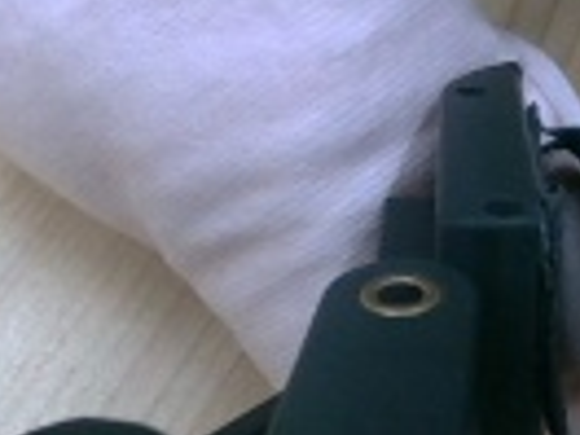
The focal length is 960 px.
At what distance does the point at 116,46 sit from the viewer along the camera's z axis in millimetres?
92

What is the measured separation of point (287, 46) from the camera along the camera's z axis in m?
0.090

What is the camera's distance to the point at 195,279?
0.105m

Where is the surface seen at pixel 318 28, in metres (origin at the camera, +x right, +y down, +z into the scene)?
(0.003, -0.018, 0.090)

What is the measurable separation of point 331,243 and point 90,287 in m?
0.049

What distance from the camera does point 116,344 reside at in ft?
0.422

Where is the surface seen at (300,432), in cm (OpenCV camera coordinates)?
(0.1, 1.3, 5.9)

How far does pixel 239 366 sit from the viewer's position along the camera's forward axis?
126mm

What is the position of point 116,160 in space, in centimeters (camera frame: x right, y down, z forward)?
(-1.6, -0.6, 9.7)

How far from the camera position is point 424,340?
0.064 metres

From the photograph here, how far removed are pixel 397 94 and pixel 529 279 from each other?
0.027 meters

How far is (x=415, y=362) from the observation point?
0.205ft

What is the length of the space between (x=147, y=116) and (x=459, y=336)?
0.042m

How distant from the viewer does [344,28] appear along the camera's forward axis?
0.296 ft

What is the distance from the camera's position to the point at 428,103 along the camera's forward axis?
9.4 cm
